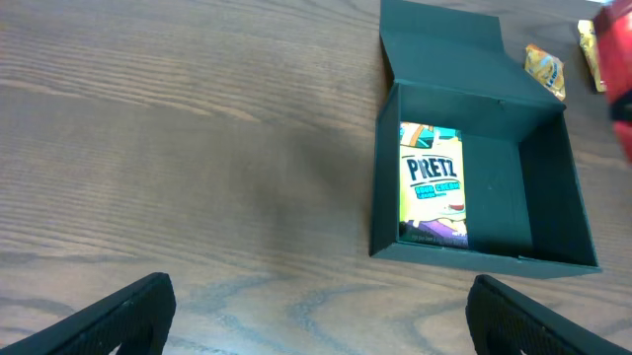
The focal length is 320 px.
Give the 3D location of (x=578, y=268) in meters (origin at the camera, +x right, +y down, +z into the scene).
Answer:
(0.237, 0.083, 0.290)

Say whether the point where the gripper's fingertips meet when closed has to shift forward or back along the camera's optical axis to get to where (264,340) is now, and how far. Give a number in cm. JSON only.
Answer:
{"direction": "forward", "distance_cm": 21.6}

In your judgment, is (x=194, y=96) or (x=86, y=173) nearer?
(x=86, y=173)

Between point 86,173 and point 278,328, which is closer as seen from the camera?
point 278,328

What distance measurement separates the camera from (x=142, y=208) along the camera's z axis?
349 mm

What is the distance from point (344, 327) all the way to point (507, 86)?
13.24 inches

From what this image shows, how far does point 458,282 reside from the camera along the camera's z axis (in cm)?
35.2

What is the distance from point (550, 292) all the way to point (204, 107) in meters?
0.463

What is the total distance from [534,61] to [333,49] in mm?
299

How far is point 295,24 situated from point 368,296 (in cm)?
39.0

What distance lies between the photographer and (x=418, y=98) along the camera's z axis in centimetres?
36.8

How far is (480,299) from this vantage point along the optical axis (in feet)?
0.289

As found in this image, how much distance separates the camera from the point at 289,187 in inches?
14.75

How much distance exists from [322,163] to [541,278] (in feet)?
0.917

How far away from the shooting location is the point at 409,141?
0.381 meters

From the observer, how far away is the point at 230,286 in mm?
327

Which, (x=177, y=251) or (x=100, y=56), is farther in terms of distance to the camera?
(x=100, y=56)

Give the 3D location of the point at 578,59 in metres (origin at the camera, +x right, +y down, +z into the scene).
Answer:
(0.417, -0.191, 0.510)

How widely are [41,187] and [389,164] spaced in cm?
37.8

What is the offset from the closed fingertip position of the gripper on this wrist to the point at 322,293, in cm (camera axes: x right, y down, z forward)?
(0.5, 8.6, 23.9)

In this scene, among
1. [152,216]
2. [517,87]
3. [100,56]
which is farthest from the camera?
[100,56]

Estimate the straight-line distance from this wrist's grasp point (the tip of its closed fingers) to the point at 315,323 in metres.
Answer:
0.253

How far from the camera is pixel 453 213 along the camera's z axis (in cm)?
34.5

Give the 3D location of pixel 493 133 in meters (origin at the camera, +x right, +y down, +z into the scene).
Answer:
(0.227, -0.058, 0.415)

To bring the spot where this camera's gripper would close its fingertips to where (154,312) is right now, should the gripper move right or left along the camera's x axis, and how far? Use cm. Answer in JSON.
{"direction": "left", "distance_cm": 4.3}

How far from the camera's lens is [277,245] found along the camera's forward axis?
34.8 centimetres

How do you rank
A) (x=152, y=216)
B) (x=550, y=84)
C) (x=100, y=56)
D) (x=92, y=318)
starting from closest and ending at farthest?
(x=92, y=318), (x=152, y=216), (x=100, y=56), (x=550, y=84)
